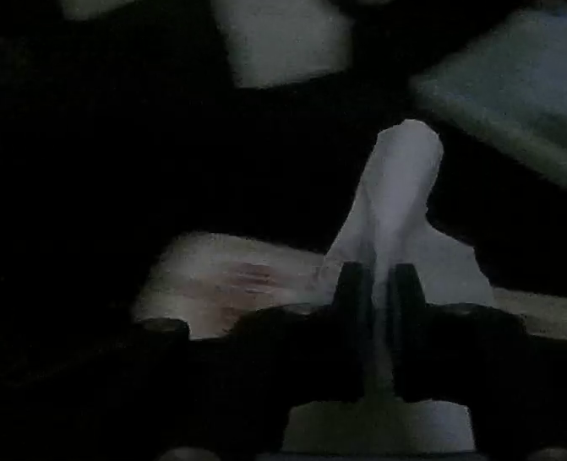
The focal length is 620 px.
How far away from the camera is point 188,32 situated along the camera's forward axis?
0.496 meters

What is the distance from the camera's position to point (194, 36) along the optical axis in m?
0.489

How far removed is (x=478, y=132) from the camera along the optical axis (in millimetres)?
341

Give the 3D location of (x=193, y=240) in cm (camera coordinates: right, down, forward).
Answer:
(-4.7, 0.6, 33.0)

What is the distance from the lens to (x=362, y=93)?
39.8cm

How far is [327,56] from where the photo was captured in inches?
16.65

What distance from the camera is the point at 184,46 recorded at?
47.9 centimetres

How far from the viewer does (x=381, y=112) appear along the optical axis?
378 millimetres

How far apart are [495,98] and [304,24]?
152mm

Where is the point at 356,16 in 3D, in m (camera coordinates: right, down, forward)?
(0.055, -0.166, 0.472)

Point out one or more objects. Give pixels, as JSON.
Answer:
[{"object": "white tissue", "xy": [396, 186]}]

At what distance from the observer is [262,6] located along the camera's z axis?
1.394 ft

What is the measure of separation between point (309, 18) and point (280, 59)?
0.037 m
